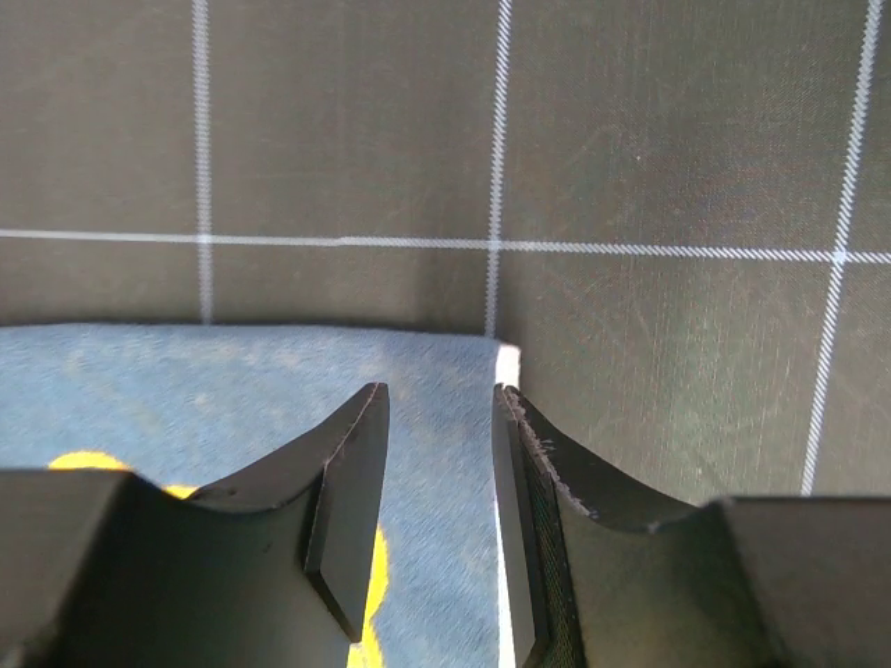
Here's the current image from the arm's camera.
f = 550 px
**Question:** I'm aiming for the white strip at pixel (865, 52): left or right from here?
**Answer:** right

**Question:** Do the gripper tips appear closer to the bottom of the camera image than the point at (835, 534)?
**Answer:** no

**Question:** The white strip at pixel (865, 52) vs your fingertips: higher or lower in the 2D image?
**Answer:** higher

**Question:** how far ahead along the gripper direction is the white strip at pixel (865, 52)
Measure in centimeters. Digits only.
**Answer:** 7.8

